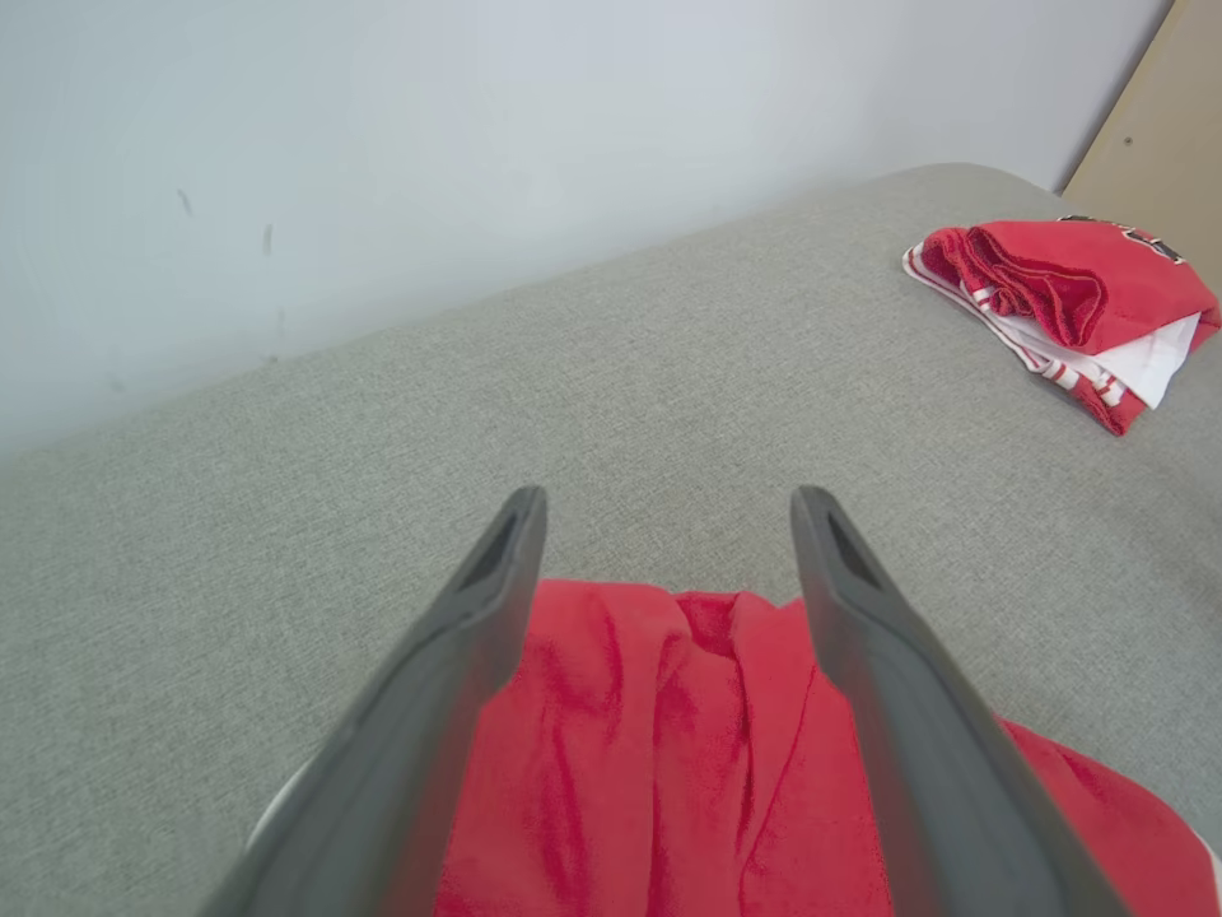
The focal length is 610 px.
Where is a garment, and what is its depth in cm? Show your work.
Position in the image: (1080, 288)
Edges: (992, 222), (1177, 370)
Size in the image = √((1177 - 992)² + (370 - 222)²) = 237 px
Real size ≈ 14.5 cm
Depth = focal length × real size / size in the image = 610 × 14.5 / 237 = 37.3 cm
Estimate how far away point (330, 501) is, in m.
0.26
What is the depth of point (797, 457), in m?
0.30
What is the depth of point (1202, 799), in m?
0.23
